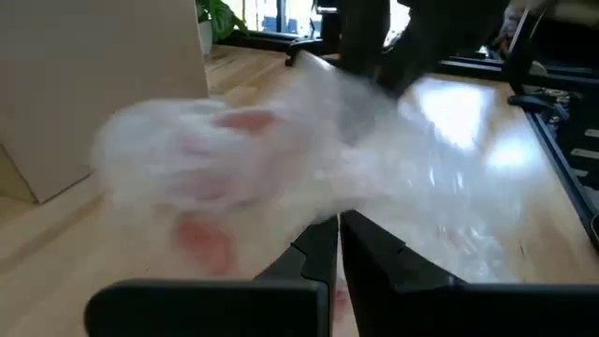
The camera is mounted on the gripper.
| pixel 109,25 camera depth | 27.6 cm. |
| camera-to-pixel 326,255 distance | 7.1 cm. |
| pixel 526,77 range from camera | 54.8 cm. |
